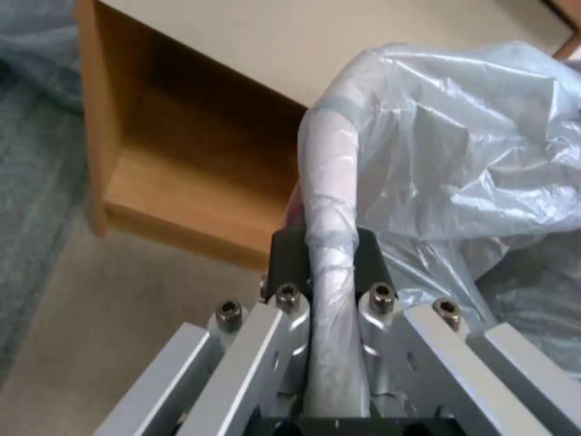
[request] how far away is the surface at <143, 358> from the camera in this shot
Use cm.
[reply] 39 cm
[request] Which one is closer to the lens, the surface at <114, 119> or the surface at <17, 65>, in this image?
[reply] The surface at <114, 119>
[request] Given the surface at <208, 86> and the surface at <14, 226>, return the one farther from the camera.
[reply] The surface at <208, 86>
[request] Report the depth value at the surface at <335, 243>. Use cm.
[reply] 11 cm
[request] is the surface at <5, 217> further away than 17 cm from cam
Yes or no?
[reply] Yes
